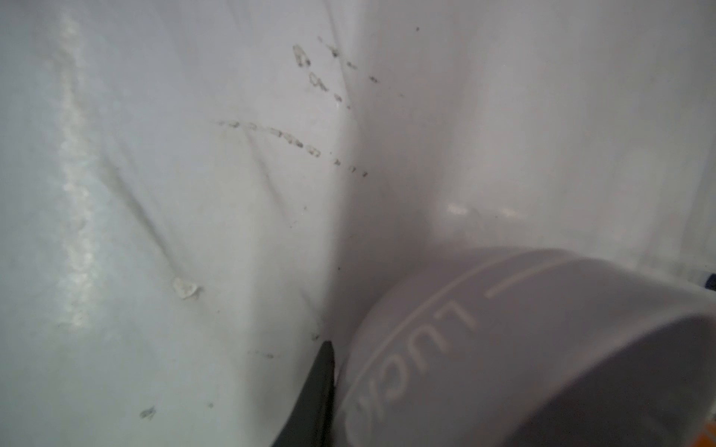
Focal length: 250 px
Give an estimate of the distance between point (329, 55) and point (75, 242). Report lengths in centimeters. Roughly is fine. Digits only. 9
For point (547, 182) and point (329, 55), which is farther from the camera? point (547, 182)
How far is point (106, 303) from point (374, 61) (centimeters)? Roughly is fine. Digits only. 11
